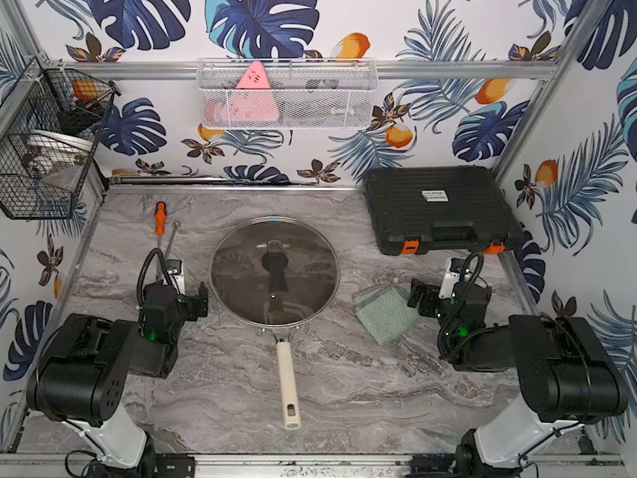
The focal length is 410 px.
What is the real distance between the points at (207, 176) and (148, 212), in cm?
22.9
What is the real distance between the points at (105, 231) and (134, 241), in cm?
9.6
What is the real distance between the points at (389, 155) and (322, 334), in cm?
56.1
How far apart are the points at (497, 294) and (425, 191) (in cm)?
32.3
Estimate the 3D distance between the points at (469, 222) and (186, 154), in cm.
80.1
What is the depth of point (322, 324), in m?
0.967
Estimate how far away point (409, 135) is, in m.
1.121
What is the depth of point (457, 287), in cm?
77.9
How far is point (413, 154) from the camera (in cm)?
117.9
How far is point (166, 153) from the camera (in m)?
1.194
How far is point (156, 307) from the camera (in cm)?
73.4
